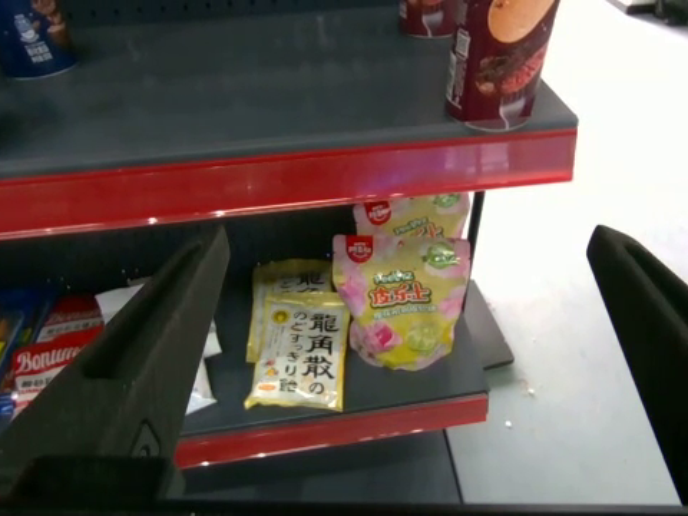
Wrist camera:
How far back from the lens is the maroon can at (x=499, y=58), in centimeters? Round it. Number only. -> 31
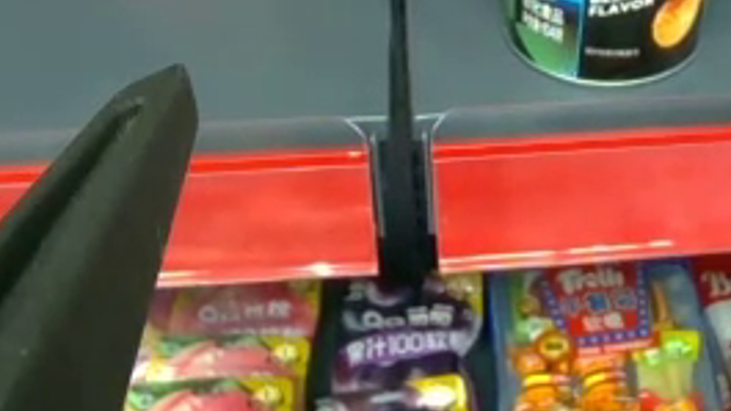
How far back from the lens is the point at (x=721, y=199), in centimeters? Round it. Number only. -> 26
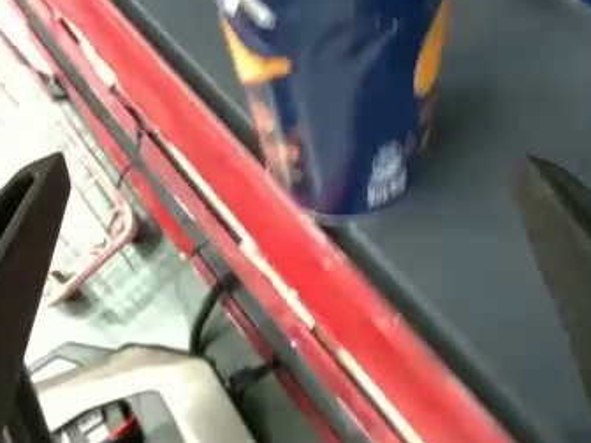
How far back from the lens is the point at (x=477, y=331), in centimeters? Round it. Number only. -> 21
